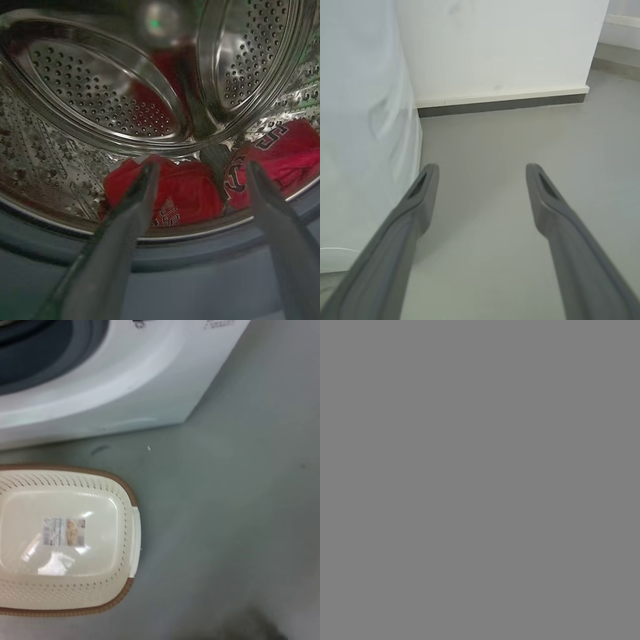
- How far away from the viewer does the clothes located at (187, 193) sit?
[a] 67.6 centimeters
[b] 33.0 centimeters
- [b] 33.0 centimeters
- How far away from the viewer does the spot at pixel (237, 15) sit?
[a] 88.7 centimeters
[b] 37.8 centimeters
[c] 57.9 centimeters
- [b] 37.8 centimeters
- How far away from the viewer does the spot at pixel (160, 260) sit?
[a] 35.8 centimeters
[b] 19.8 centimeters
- [b] 19.8 centimeters
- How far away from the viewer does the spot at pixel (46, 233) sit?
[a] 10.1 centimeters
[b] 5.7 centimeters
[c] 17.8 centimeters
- [c] 17.8 centimeters
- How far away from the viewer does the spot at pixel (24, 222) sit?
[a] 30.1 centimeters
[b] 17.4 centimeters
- [b] 17.4 centimeters
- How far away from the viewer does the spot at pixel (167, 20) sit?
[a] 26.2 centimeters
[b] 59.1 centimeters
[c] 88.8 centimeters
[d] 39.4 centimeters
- [d] 39.4 centimeters
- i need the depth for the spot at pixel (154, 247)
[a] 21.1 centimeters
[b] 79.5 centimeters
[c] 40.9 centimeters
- [a] 21.1 centimeters
